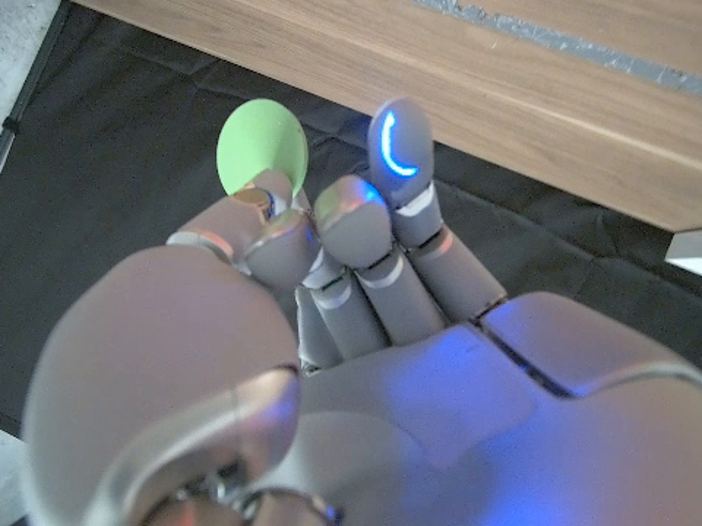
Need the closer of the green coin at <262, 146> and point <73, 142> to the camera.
The green coin at <262, 146>.
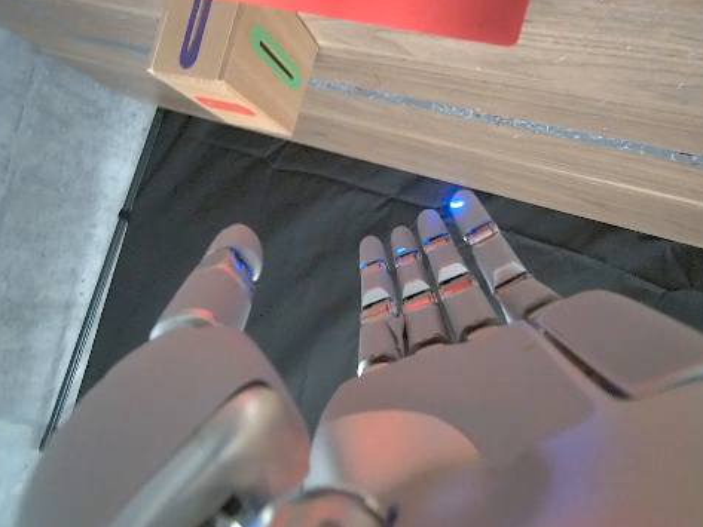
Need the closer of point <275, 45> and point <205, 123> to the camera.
Point <275, 45>.
